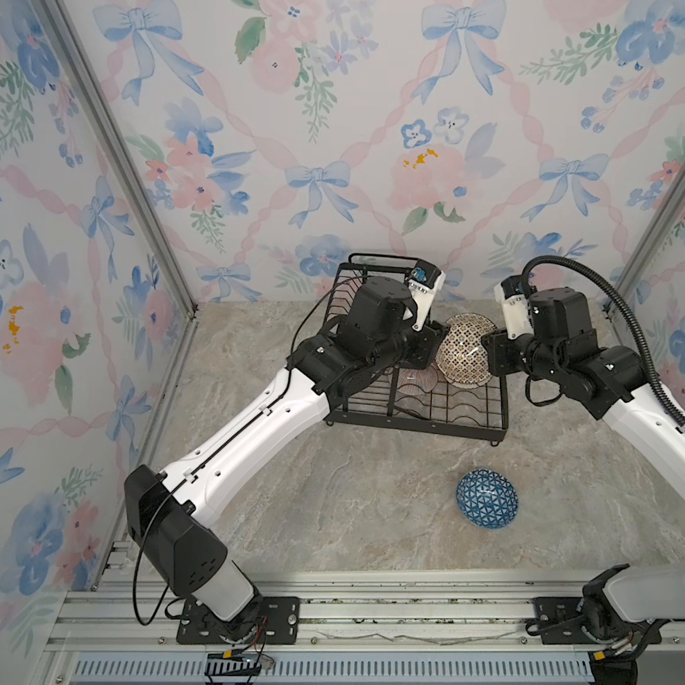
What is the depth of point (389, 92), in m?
0.85
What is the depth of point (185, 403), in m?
1.05
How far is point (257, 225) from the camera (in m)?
1.07
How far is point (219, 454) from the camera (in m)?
0.45
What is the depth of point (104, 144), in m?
0.88
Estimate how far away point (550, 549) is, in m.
0.83
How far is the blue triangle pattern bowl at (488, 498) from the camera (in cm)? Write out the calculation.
True size ~ 10.9 cm
Edge pixels: (468, 518), (508, 478)
Size in pixels = sqrt((508 - 468)**2 + (518 - 478)**2) = 57 px
Focal length ~ 440 px
Depth = focal length * true size / size in pixels = 440 * 10.9 / 57 = 84.1 cm
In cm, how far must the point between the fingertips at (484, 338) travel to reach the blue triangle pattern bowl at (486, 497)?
33.5
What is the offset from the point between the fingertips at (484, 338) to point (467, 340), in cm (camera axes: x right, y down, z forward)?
-2.9, 0.2, 0.7
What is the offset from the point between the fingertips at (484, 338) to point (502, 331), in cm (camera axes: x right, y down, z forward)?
0.3, -0.9, -9.9
